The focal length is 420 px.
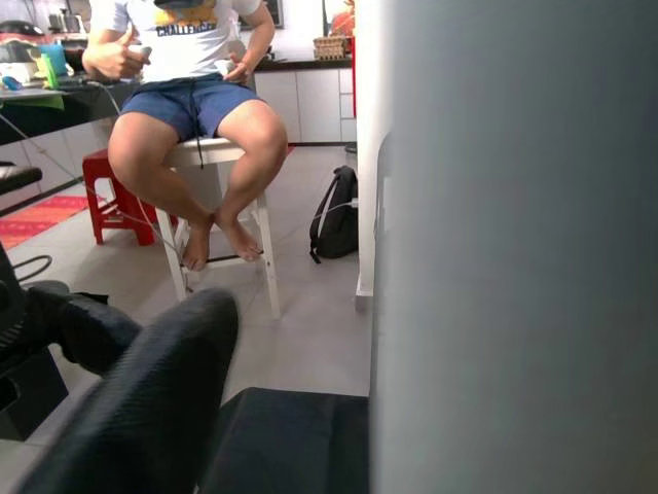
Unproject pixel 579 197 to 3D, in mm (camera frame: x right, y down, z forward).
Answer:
(48, -9, 80)

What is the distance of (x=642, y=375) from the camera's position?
0.202 feet

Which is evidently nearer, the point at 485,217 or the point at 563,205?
the point at 563,205

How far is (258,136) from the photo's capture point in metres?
1.015

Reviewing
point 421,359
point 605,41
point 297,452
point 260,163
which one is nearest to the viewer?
point 421,359

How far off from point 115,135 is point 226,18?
42.2 centimetres

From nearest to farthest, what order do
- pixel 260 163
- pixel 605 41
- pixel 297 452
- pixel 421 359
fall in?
pixel 421 359 → pixel 605 41 → pixel 297 452 → pixel 260 163

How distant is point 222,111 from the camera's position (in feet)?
3.474

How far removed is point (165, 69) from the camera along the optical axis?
1.108m

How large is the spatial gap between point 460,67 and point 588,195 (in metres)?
0.058

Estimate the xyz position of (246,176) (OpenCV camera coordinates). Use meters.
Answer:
(-0.213, -0.168, 1.054)

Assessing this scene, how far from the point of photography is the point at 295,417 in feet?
1.031

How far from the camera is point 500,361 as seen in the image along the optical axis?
2.41 inches

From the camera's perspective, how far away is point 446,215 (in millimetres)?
116

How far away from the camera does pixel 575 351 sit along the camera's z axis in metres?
0.062

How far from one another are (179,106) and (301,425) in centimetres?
97.8

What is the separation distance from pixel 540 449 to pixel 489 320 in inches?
1.90

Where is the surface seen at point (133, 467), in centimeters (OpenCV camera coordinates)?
(-3.0, 3.4, 6.3)

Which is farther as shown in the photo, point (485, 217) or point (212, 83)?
point (212, 83)

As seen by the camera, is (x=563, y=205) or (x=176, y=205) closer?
(x=563, y=205)

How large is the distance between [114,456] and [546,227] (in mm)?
82

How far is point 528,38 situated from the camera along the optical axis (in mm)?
113

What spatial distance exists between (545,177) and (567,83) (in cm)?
2.5
